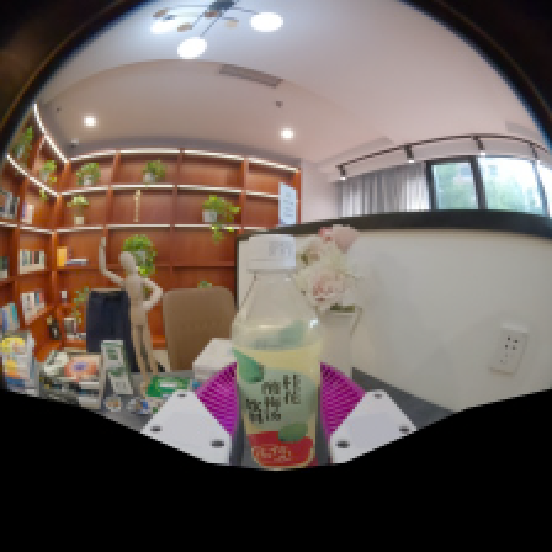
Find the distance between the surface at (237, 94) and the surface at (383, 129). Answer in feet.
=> Approx. 4.5 feet.
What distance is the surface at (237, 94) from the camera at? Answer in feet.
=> Approx. 4.3 feet.
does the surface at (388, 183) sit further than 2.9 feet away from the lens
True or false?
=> True.
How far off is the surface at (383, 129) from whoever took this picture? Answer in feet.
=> Approx. 5.0 feet.
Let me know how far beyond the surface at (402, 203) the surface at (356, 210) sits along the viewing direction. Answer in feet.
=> Approx. 1.9 feet.
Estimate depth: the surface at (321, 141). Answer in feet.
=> Approx. 7.0 feet.
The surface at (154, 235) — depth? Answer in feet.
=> Approx. 6.9 feet.
